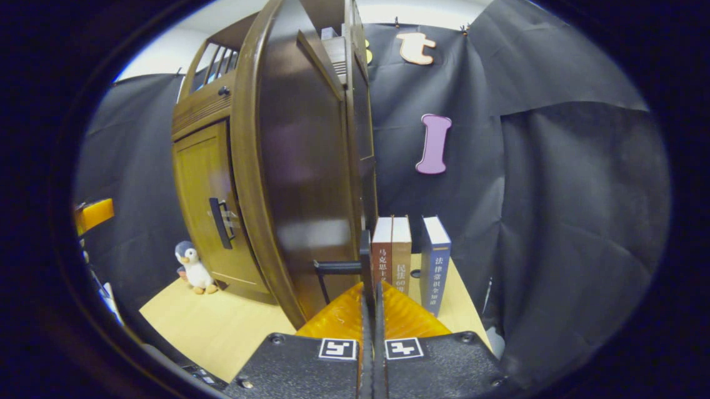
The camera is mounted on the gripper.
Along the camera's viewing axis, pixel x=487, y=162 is 78.3 cm out.
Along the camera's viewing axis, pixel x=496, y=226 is 80.8 cm out.
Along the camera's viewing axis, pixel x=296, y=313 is 11.8 cm out.
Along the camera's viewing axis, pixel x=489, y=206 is 81.6 cm out.
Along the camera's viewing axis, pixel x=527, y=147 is 52.3 cm out.
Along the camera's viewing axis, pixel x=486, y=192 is 81.6 cm out.
